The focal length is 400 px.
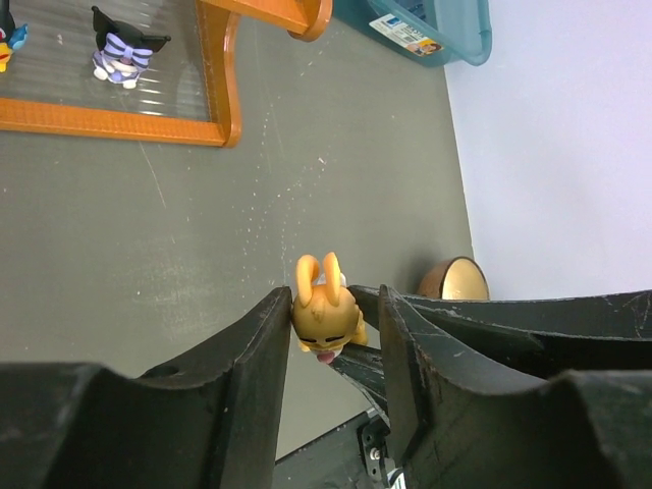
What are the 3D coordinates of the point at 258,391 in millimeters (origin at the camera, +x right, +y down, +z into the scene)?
(-16, 33, 89)

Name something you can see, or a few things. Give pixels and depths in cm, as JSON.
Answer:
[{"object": "yellow long-eared bunny toy", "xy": [324, 311], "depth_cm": 13.6}, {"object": "small round brown dish", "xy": [455, 278], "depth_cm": 55.2}]

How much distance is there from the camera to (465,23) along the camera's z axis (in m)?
0.67

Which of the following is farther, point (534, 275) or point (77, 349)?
point (534, 275)

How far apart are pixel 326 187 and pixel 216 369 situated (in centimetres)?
42.1

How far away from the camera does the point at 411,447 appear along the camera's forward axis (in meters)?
0.08

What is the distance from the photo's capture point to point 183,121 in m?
0.35

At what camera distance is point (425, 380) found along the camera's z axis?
0.233ft

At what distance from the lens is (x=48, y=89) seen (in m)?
0.30

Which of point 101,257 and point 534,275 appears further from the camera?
point 534,275

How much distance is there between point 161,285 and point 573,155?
61.6 centimetres

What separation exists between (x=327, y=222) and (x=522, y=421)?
17.40 inches

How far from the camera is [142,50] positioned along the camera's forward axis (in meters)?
0.28

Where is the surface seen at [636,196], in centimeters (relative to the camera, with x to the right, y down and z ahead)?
(43.7, -7.0, 56.3)

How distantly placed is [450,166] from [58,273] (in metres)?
0.58

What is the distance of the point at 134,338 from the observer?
12.81 inches

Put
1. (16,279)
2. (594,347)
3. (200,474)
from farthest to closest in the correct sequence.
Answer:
(16,279), (594,347), (200,474)

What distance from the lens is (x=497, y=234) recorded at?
71.4 cm
